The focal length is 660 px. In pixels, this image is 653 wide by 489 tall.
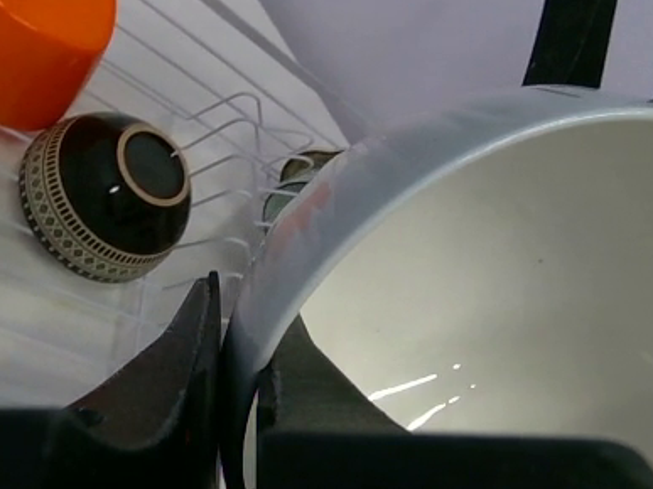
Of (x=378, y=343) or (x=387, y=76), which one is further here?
(x=387, y=76)

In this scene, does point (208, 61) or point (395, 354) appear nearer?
point (395, 354)

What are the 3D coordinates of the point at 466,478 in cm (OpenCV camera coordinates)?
(0.7, 1.1, 3.2)

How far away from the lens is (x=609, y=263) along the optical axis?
0.166 metres

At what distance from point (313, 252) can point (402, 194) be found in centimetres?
1.7

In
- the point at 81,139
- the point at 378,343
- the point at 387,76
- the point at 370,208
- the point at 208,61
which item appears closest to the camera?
the point at 370,208

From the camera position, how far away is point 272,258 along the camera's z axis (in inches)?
4.54

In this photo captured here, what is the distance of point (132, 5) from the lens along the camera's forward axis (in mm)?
551

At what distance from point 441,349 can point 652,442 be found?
0.057 meters

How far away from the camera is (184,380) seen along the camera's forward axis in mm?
89

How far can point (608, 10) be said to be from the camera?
0.682 feet

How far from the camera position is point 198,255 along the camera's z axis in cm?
51.6

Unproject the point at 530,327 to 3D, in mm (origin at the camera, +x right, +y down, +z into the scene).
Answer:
(54, 22, 179)

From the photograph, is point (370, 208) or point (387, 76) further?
point (387, 76)

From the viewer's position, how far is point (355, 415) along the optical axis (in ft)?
0.255

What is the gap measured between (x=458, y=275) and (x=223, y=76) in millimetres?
500

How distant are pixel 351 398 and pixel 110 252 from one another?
0.323m

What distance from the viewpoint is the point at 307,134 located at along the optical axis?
699mm

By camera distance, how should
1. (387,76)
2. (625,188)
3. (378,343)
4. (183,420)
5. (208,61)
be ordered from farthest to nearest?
(387,76)
(208,61)
(378,343)
(625,188)
(183,420)

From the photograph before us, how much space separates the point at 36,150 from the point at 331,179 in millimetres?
318

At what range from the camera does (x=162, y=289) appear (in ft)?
1.555

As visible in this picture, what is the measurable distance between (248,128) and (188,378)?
0.557 m

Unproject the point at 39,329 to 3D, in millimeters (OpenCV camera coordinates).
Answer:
(-172, 51, 387)
